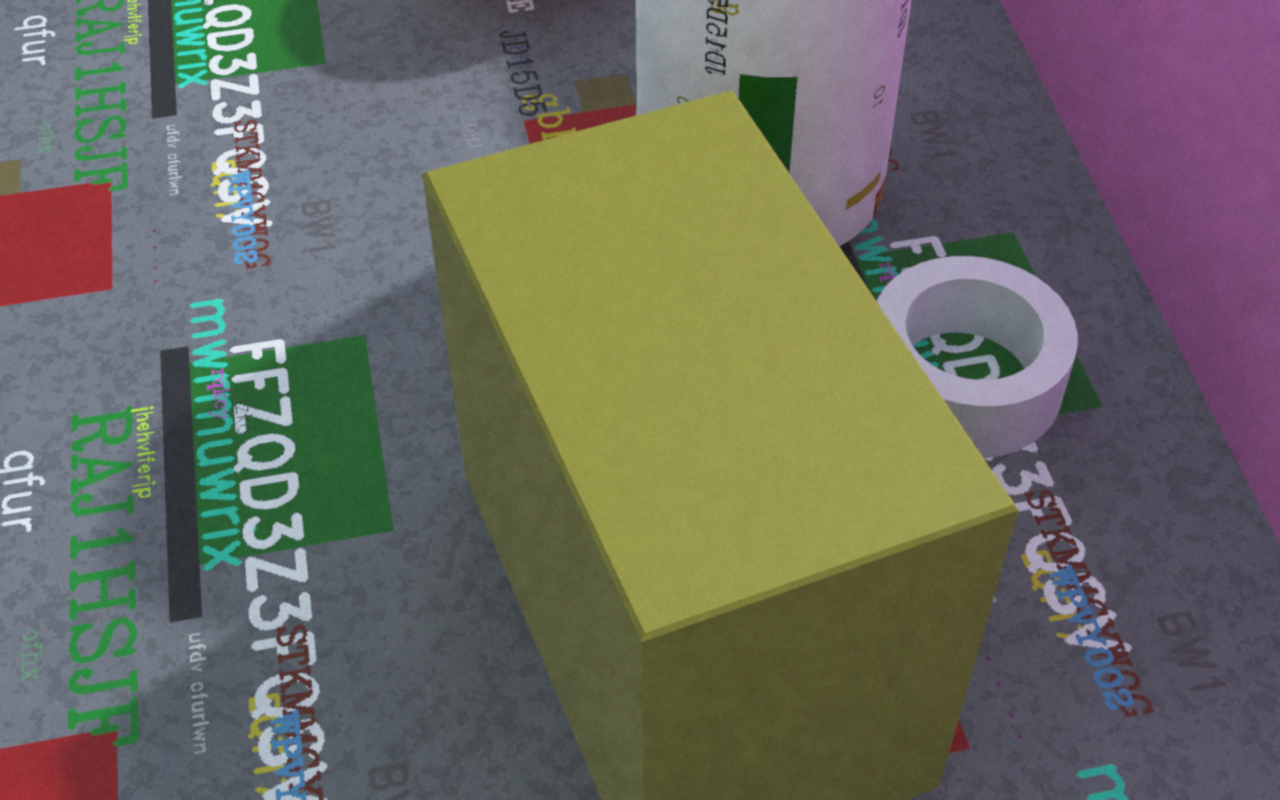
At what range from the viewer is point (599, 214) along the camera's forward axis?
0.979ft

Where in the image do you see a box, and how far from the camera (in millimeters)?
[711, 466], 261 millimeters

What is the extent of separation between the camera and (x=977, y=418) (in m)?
0.37

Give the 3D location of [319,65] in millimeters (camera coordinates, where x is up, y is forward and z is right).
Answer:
(97, 476, -93)

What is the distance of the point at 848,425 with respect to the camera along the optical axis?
266 millimetres

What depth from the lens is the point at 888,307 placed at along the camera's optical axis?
15.24 inches

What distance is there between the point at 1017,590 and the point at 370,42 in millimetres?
251

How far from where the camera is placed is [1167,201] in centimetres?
39.9

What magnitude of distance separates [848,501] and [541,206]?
84 mm

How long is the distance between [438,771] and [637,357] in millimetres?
107

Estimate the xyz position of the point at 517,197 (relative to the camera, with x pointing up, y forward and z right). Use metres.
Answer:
(0.037, 0.301, -0.022)

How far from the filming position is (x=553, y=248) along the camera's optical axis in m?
0.29

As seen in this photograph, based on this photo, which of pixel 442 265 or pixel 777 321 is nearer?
pixel 777 321

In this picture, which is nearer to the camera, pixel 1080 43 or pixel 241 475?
pixel 241 475

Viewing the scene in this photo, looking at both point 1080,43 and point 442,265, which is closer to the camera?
point 442,265

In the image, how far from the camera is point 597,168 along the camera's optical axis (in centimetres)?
30.6

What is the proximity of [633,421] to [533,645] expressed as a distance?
0.324ft

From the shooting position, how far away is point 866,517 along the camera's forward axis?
0.835 ft
